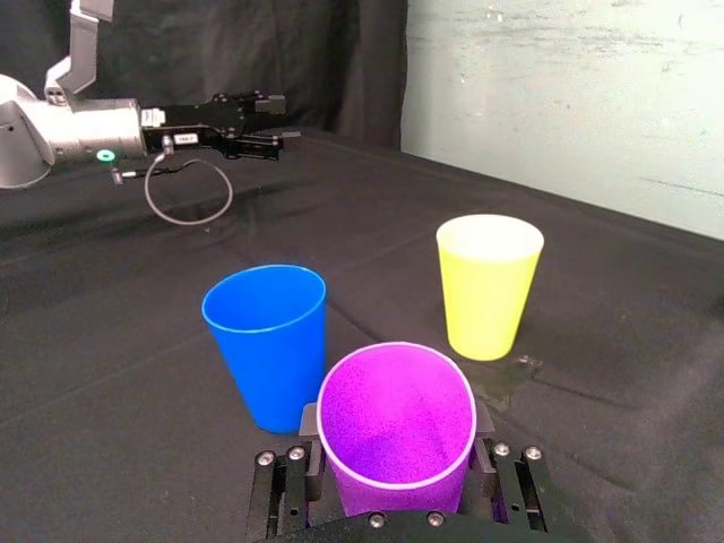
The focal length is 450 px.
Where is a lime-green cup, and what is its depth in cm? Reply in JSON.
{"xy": [487, 286], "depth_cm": 25.7}
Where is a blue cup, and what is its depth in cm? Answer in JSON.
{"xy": [268, 341], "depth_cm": 20.7}
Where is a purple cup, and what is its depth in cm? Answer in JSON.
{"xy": [396, 424], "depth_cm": 19.4}
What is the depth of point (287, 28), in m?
0.81
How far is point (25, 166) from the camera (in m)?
0.40
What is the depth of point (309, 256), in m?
0.44
